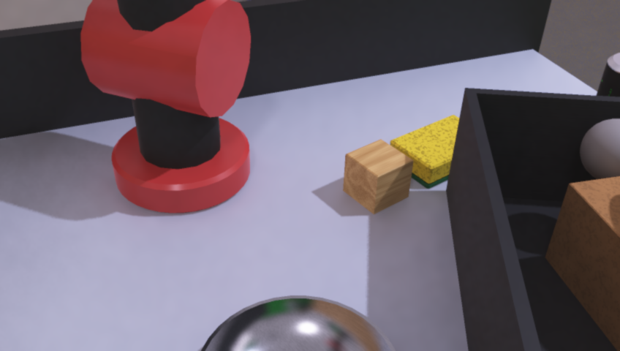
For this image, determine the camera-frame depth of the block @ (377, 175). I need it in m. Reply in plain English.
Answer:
0.604 metres or so.
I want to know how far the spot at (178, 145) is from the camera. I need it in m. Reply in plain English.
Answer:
It's about 0.611 metres away.
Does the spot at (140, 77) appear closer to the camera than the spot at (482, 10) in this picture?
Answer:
yes
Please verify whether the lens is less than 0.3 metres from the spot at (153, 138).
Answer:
no
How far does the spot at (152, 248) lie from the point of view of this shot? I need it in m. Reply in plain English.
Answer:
Looks like 0.585 metres.
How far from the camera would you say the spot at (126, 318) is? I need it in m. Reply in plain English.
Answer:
I'd say 0.519 metres.
